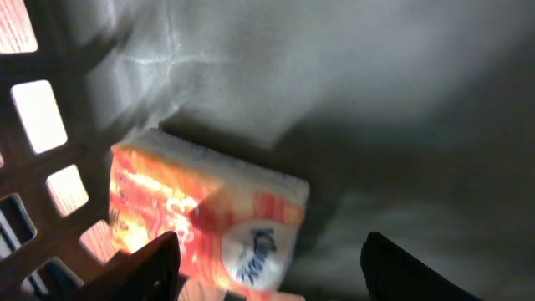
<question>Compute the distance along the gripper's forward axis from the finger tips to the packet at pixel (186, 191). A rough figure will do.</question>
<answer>1 centimeter in the pointing direction.</answer>
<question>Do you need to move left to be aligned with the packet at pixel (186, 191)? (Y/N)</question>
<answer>Y</answer>
